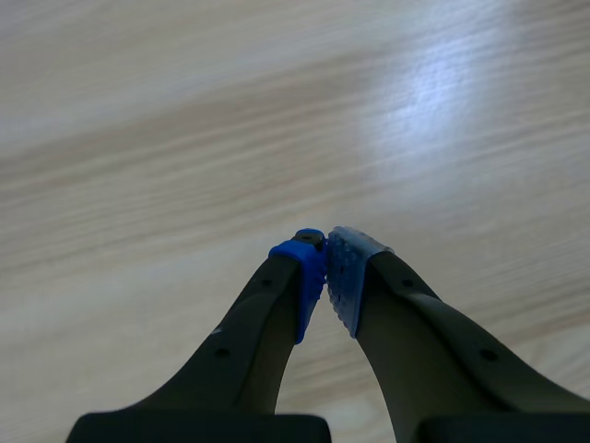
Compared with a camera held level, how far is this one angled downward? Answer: 77°.
